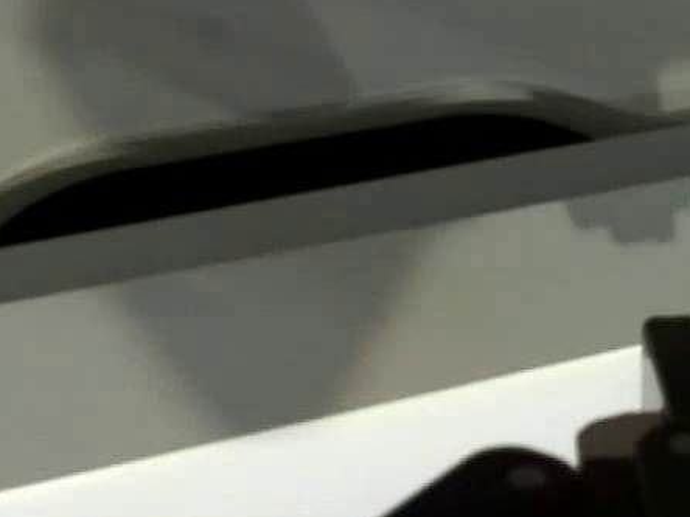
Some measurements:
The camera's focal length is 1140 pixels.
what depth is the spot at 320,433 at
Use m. ~0.214 metres
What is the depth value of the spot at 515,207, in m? ~0.231 metres
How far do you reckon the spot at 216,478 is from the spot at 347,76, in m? ~0.088 metres
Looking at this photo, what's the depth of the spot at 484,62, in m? ~0.251 metres
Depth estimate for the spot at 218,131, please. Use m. ~0.243 metres
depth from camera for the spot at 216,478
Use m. ~0.227 metres
